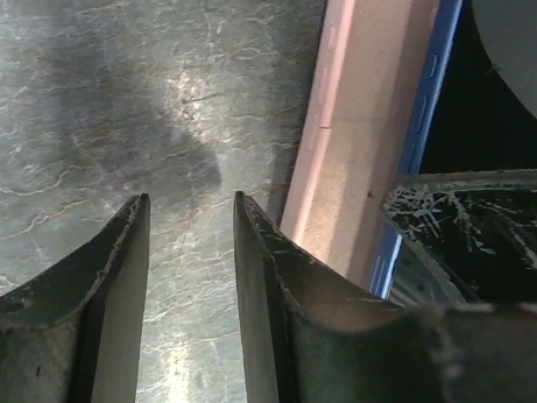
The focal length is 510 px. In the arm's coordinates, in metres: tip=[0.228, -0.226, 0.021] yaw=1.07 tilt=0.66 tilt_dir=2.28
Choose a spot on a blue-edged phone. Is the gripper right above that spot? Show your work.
Blue-edged phone: at (530, 5)
Going straight down, the gripper lands at: (181, 193)
Gap right in the picture: about 0.096 m
Gap up in the picture: about 0.058 m
Picture right, in the arm's axes = (cos(yaw), sin(yaw)) = (cos(1.07), sin(1.07)) = (0.480, 0.877)
Picture up, in the arm's axes = (-sin(yaw), cos(yaw)) = (-0.877, 0.480)
Move = gap right * picture right + gap up * picture up = 0.096 * (0.480, 0.877) + 0.058 * (-0.877, 0.480) = (-0.005, 0.112) m
Goal = tip + move = (0.228, -0.226) + (-0.005, 0.112) = (0.223, -0.114) m
Distance to move = sqrt((-0.005)^2 + 0.112^2) = 0.112 m
Lined up (within 0.02 m)? 0.112 >= 0.02, so no
